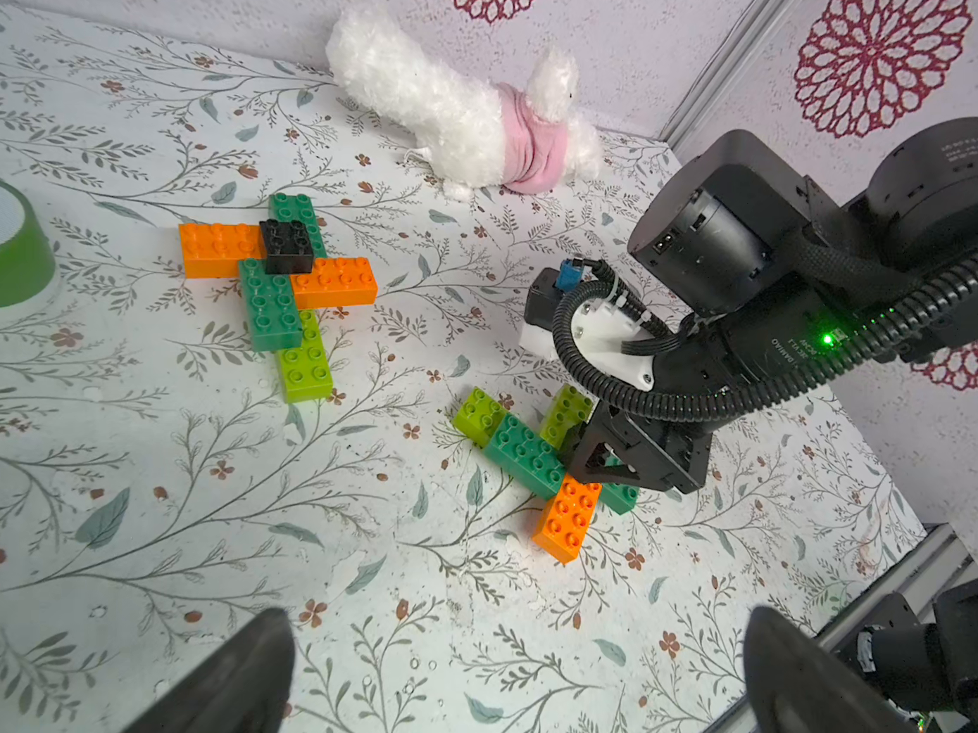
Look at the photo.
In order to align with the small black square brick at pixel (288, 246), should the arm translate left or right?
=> left
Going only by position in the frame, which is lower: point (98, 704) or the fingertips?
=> Point (98, 704).
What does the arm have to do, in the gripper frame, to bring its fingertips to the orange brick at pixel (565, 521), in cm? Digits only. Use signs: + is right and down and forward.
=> [3.0, 17.1, 20.4]
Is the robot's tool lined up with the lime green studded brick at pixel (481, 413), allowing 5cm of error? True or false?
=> False.
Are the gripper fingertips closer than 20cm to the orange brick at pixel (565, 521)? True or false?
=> False.
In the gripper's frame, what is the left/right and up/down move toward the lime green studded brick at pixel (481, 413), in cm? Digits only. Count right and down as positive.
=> [-3.7, 12.1]
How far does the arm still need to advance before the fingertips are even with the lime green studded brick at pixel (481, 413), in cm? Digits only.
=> 26.6
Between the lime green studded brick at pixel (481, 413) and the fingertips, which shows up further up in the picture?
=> The lime green studded brick at pixel (481, 413).
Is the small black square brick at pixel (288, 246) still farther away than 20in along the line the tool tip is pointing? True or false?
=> False.
